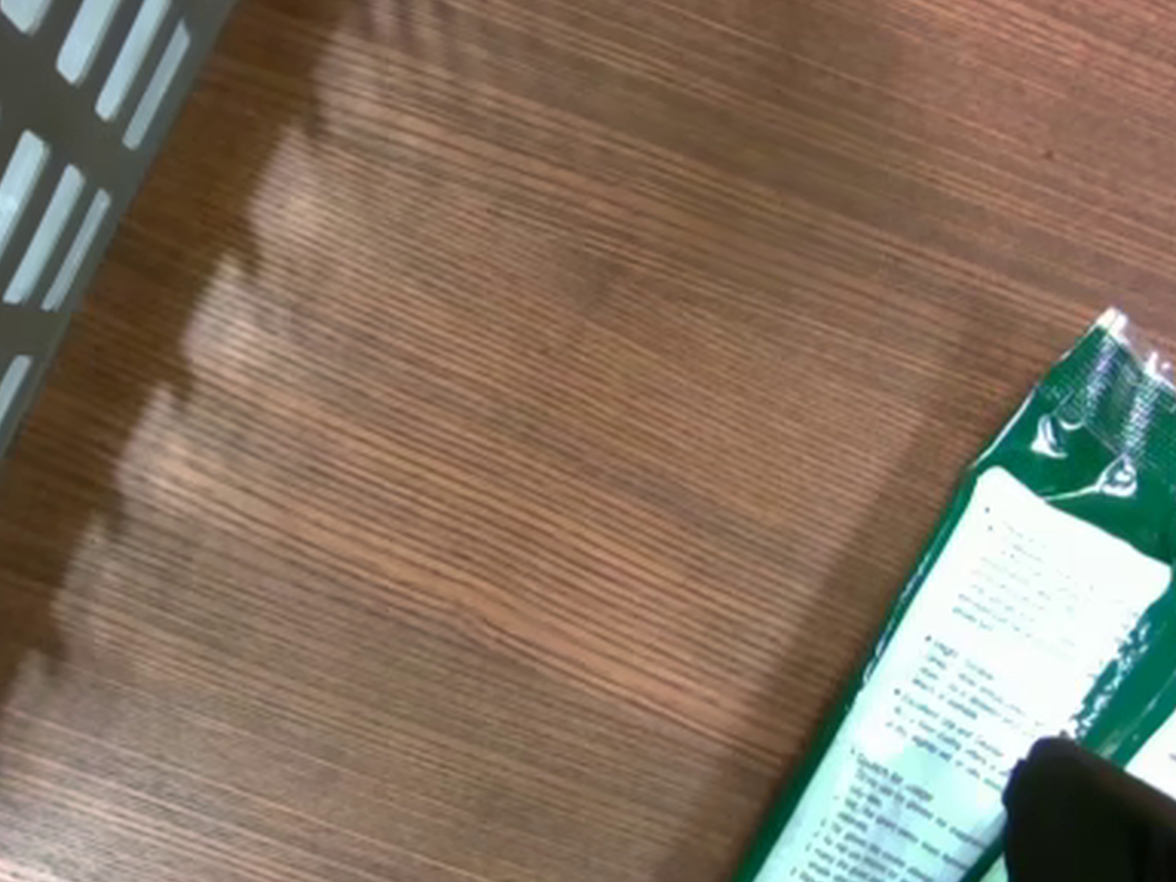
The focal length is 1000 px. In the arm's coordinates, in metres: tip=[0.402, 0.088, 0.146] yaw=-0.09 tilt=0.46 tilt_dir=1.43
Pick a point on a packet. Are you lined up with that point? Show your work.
Packet: at (1165, 604)
Where the gripper would land: (470, 586)
Error right in the image: about 0.172 m
Error up in the image: about -0.002 m
Image right, in the arm's axes = (cos(yaw), sin(yaw)) = (cos(-0.09), sin(-0.09)) = (0.996, -0.090)
Image up, in the arm's axes = (-sin(yaw), cos(yaw)) = (0.090, 0.996)
Move = error right * image right + error up * image up = 0.172 * (0.996, -0.090) + (-0.002) * (0.090, 0.996) = (0.171, -0.017) m
Goal = tip + move = (0.402, 0.088) + (0.171, -0.017) = (0.573, 0.071) m
Distance to move = sqrt(0.171^2 + (-0.017)^2) = 0.172 m
Lined up (within 0.02 m)? 0.172 >= 0.02, so no
